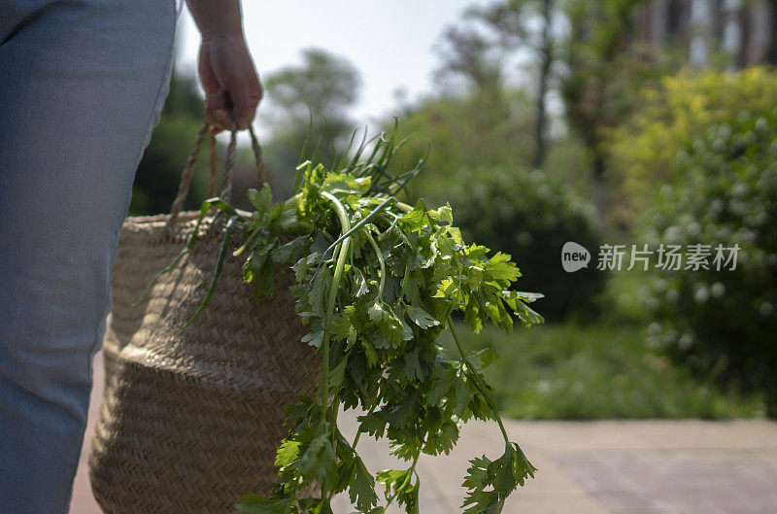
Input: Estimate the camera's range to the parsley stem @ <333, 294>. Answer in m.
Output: 1.24 metres
